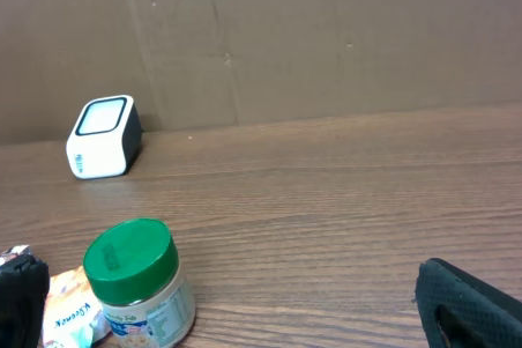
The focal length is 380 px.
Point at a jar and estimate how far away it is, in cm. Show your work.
Location: (133, 267)
Endpoints: (99, 301), (183, 271)
Size in pixels = √((183 − 99)² + (301 − 271)²) = 89 px
Physical size ≈ 6.0 cm
Distance = focal length × physical size / size in pixels = 380 × 6.0 / 89 = 25.6 cm
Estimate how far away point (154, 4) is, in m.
0.596
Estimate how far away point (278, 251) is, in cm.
36.0
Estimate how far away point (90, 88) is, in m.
0.700
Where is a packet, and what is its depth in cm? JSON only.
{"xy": [74, 320], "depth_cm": 29.2}
